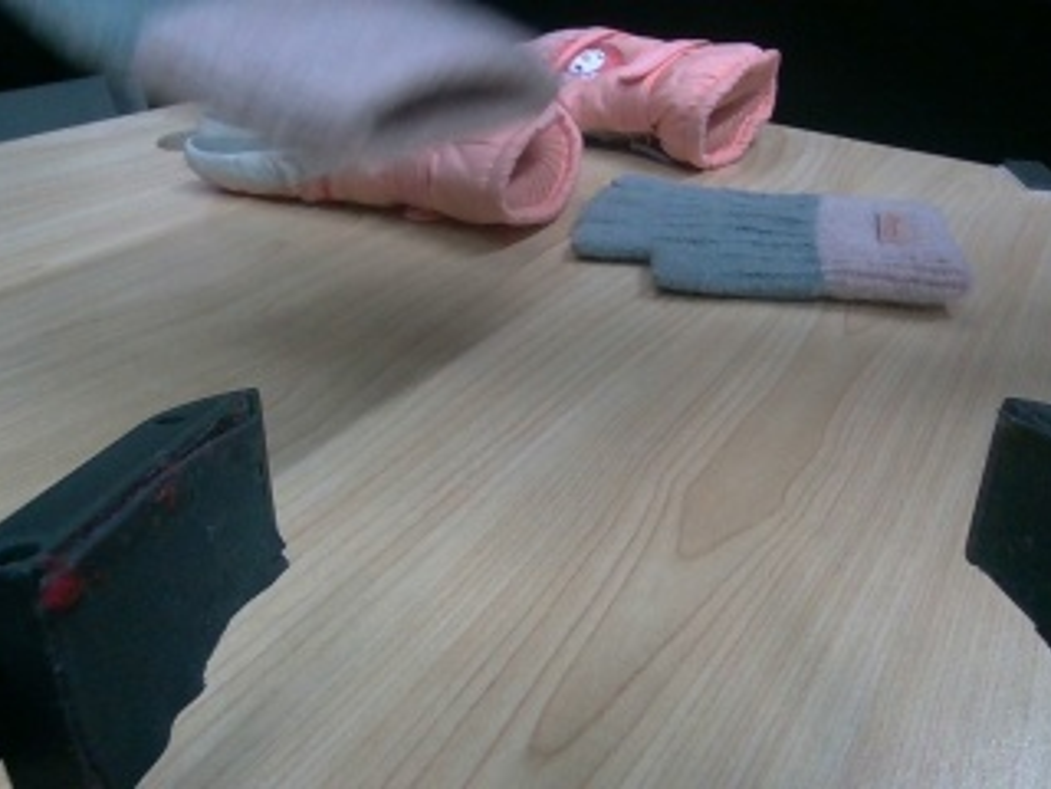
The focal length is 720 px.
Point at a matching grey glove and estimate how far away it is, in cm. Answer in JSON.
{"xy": [780, 248], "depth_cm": 28.8}
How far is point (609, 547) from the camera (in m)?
0.172
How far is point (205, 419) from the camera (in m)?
0.080
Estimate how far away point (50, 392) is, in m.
0.218
